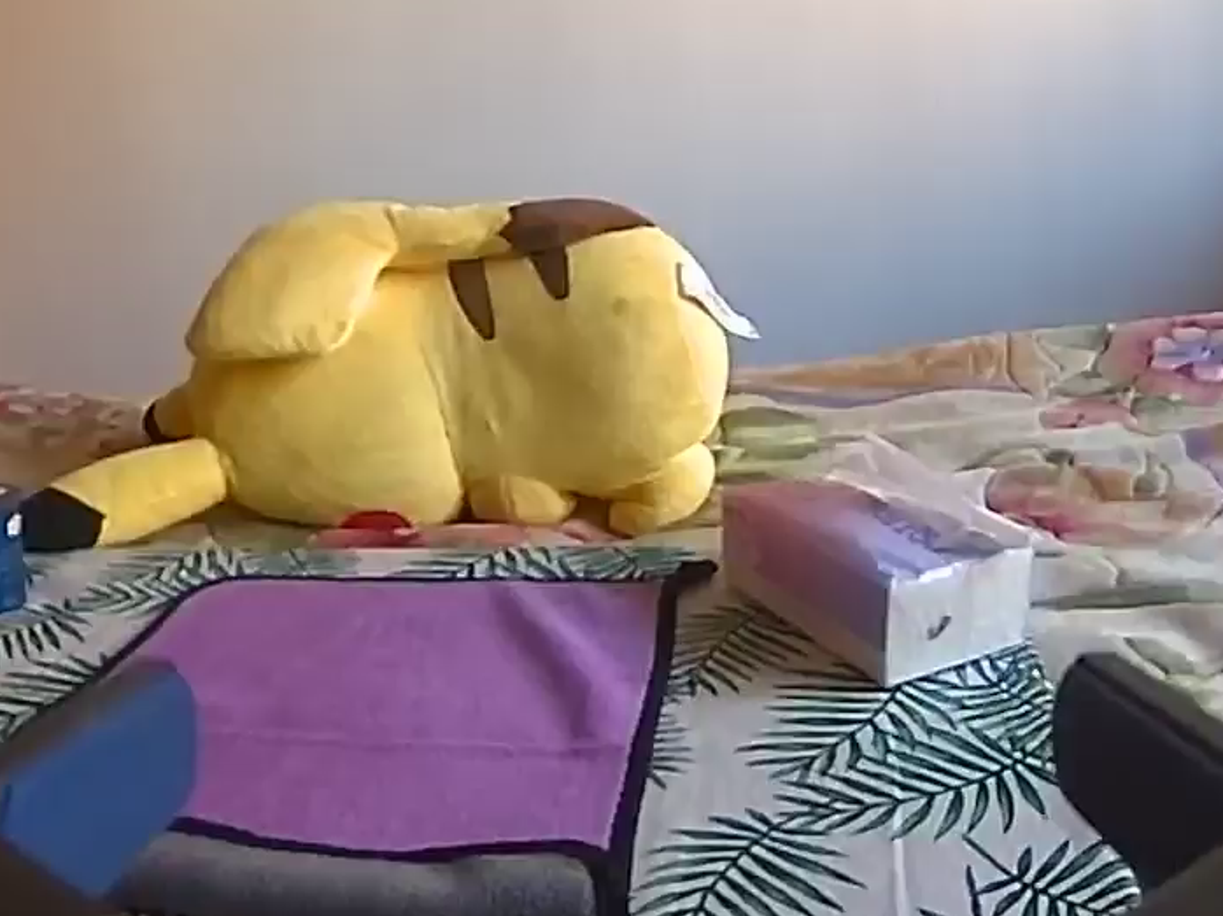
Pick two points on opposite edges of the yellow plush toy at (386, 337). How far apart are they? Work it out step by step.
True size ~ 21.0 cm
Opposite edges: (382, 206), (392, 510)
Size in the image = sqrt((392 - 382)**2 + (510 - 206)**2) = 304 px
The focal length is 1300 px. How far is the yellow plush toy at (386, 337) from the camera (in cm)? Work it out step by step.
Distance from the camera = focal length * true size / size in the image = 1300 * 21.0 / 304 = 89.8 cm
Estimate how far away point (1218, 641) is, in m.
0.609
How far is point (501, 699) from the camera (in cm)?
57.0
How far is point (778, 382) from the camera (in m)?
1.109
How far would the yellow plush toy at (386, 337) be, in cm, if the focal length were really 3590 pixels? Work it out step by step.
Distance from the camera = focal length * true size / size in the image = 3590 * 21.0 / 304 = 248.0 cm
